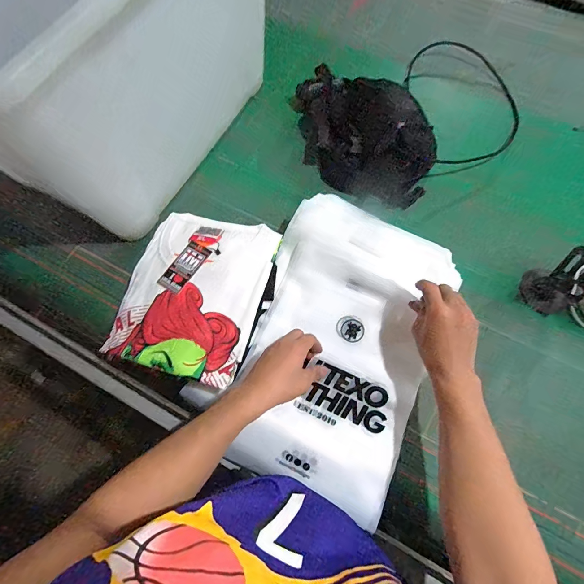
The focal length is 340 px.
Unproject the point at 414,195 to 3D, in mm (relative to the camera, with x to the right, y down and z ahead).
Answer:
(235, -184, 652)

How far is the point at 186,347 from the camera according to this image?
491 millimetres

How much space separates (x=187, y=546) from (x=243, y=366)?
27.1cm

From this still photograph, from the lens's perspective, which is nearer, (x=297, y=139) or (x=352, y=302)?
(x=352, y=302)

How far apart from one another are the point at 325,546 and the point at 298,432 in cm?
16.0

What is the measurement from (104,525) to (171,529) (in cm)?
8.8

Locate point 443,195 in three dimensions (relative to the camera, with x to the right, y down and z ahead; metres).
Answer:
(0.300, -0.191, 0.676)

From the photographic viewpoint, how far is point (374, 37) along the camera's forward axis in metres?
0.839

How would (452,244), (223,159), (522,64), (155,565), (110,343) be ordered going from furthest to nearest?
(522,64) > (223,159) > (452,244) > (110,343) > (155,565)

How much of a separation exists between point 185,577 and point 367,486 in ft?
0.975

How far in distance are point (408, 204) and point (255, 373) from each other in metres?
0.446

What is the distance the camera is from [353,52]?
0.836m

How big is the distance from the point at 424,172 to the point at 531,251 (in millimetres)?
251

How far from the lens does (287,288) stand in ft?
1.823

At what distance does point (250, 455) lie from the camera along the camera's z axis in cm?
47.7

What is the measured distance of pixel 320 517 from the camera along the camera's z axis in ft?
1.233

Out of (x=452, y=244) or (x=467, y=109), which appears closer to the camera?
(x=452, y=244)

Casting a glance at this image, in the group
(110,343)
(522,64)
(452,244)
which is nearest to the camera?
(110,343)

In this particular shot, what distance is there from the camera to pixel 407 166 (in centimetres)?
65.7

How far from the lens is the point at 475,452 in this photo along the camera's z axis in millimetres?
365

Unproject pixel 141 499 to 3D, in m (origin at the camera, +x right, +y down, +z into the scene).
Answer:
(-0.156, 0.215, 0.340)

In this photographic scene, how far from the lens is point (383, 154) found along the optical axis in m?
0.675
